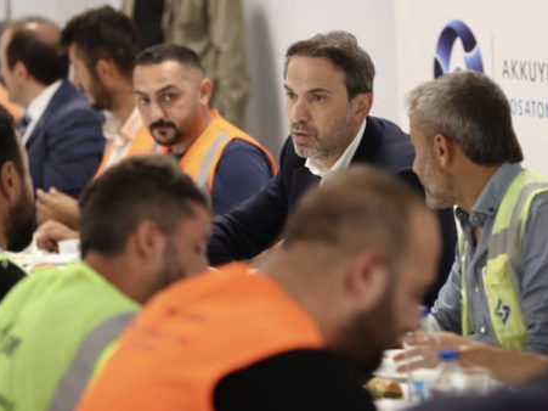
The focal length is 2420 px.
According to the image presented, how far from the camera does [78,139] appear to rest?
1169 centimetres

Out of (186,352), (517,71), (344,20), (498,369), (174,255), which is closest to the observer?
(186,352)

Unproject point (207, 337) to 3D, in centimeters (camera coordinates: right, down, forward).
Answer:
(-9, 18, 325)

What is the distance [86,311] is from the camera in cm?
432

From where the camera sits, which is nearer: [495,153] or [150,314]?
[150,314]

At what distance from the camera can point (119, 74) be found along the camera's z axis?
37.4 feet

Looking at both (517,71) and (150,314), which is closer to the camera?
(150,314)

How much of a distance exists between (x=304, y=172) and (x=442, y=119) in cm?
178

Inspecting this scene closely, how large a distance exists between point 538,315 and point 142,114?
14.6 feet

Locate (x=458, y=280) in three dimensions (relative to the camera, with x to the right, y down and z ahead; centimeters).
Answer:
(50, 20, 657)

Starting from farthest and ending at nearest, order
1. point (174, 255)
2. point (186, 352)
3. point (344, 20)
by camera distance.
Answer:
point (344, 20)
point (174, 255)
point (186, 352)

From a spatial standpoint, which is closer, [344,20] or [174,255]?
[174,255]

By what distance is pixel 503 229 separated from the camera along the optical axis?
5.99 metres

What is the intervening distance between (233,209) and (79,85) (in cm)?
465

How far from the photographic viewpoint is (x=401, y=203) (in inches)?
131

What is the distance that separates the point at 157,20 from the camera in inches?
577

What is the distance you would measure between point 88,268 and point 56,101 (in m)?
7.59

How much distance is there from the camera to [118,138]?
1093 centimetres

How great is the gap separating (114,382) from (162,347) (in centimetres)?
14

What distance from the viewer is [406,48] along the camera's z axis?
10609 mm

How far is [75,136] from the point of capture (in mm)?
11693

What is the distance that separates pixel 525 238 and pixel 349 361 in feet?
8.48

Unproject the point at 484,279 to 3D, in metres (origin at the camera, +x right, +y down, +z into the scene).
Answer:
(0.53, 0.19, 6.11)
